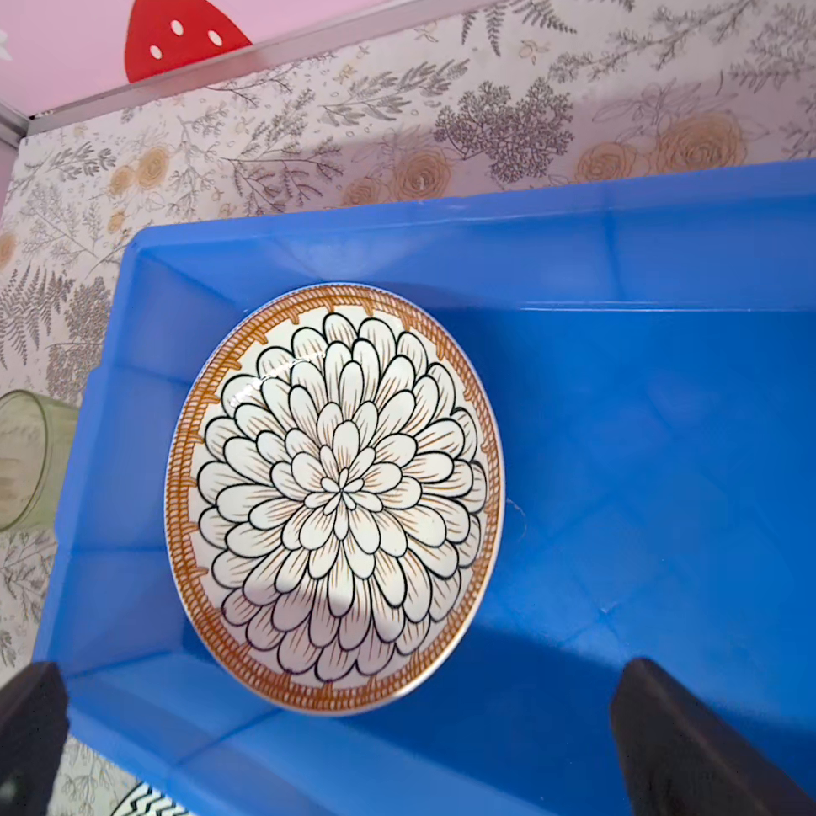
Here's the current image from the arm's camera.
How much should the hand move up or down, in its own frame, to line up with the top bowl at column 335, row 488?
106 mm down.

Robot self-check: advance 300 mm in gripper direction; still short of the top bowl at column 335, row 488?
No.

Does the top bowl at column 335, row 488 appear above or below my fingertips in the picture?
Above.

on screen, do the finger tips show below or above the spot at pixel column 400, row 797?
Above.

